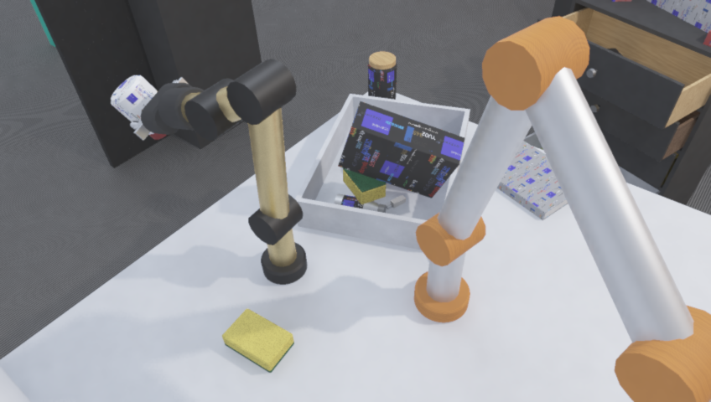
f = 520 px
need distance pixel column 64, row 254 to pixel column 250, row 164
Answer in centimeters. 84.6cm.
How distant is the jar at column 382, row 75 from the sponge at column 364, row 187 in centimeters? 36.5cm.
is pixel column 531, row 110 nearer to camera compared to the box at column 401, row 151
Yes or no? Yes.
